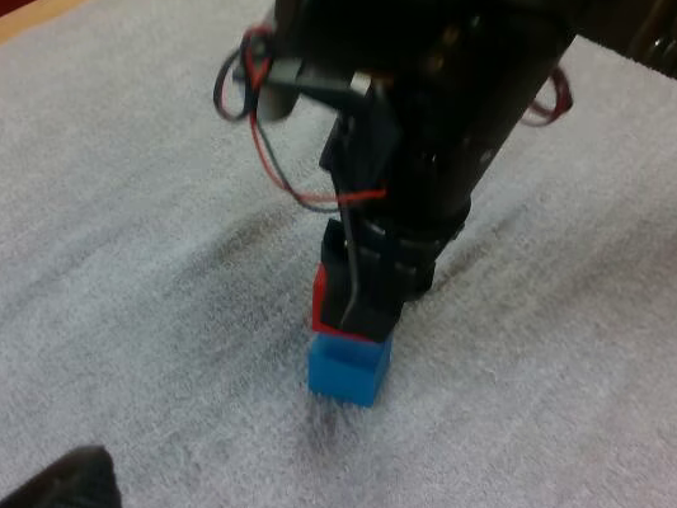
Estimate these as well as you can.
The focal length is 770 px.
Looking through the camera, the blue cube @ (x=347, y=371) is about 40.8 cm away.
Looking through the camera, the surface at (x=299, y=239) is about 50.4 cm away.
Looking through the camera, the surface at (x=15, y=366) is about 44.7 cm away.
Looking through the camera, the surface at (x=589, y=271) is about 48.7 cm away.
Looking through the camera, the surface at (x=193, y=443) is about 41.6 cm away.
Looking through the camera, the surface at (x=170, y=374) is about 44.2 cm away.
